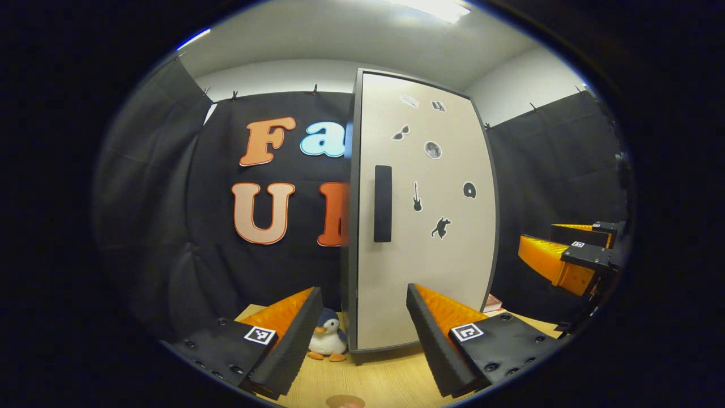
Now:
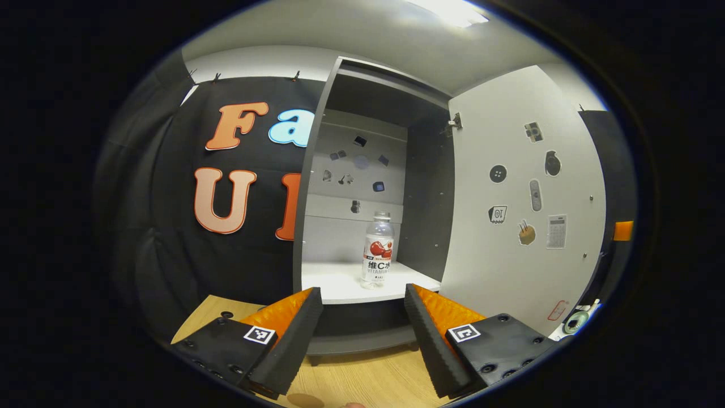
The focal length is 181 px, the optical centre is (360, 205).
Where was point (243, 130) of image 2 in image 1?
[275, 145]
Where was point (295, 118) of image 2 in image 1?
[323, 130]
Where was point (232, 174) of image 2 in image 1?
[270, 188]
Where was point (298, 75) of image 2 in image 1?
[316, 88]
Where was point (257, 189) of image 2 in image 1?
[296, 200]
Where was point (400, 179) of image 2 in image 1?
hidden
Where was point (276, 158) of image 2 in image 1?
[311, 169]
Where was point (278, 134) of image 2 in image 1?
[310, 146]
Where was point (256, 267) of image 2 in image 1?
[301, 274]
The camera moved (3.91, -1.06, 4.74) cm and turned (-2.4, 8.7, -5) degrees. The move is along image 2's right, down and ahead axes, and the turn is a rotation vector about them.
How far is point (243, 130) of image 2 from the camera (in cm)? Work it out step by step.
Same point in image 1: (275, 145)
Lens distortion: too large to triangulate
Depth by eye ~ 63.3 cm
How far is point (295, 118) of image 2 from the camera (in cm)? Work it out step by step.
Same point in image 1: (323, 130)
Lens distortion: too large to triangulate
Depth by eye ~ 73.0 cm
